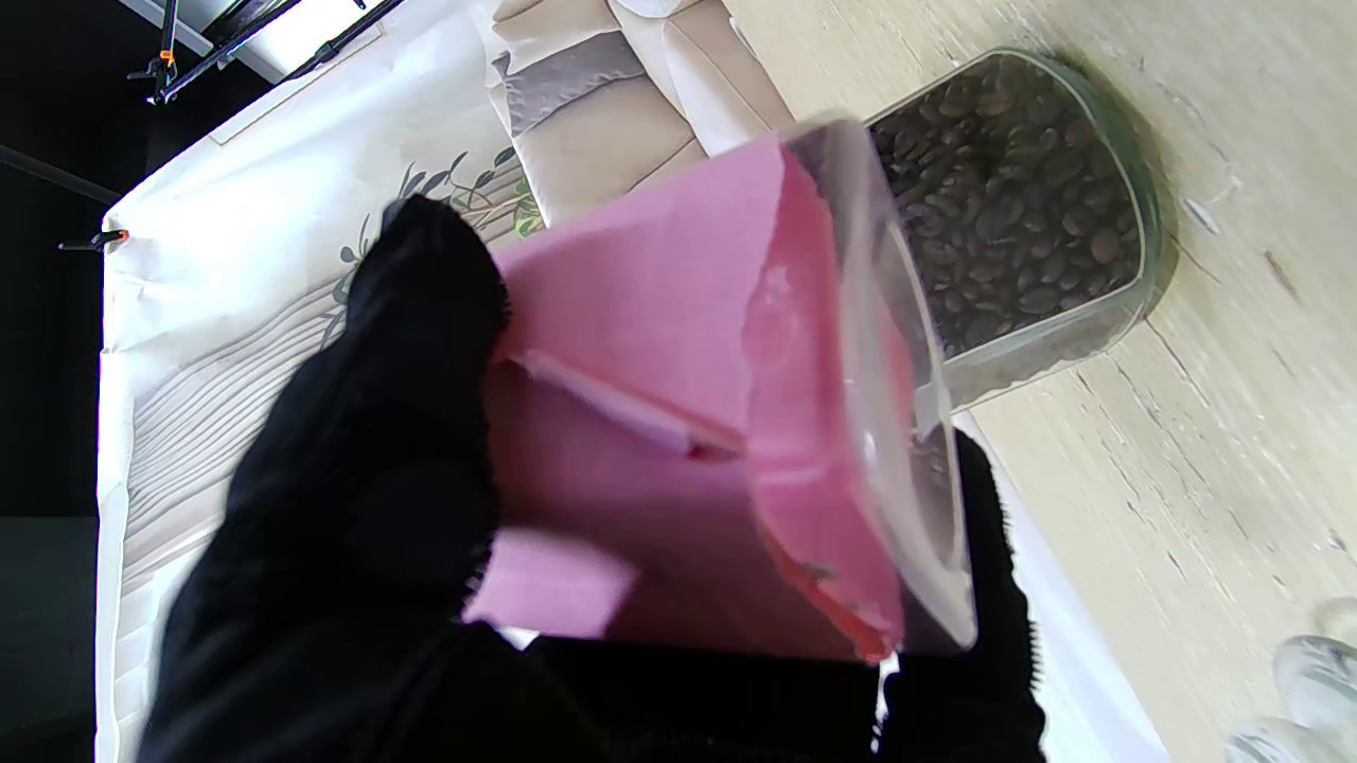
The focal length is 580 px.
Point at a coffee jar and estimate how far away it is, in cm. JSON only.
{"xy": [1005, 146], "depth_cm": 17.4}
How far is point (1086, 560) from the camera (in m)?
0.398
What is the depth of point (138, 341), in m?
1.000
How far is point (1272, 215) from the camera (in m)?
0.139
